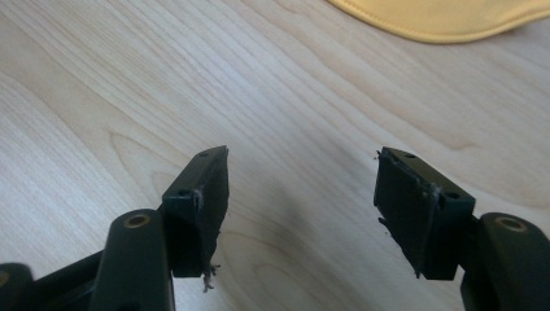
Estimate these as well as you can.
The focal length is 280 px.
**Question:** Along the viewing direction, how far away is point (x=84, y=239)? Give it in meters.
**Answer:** 0.126 m.

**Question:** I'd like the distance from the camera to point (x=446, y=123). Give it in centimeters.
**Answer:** 16.4 cm.

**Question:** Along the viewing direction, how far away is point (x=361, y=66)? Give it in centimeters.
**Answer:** 17.0 cm.

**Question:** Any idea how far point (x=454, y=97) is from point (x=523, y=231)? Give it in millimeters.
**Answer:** 133 mm.

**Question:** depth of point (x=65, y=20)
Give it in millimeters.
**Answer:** 161 mm.

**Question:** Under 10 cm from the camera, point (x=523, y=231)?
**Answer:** Yep.

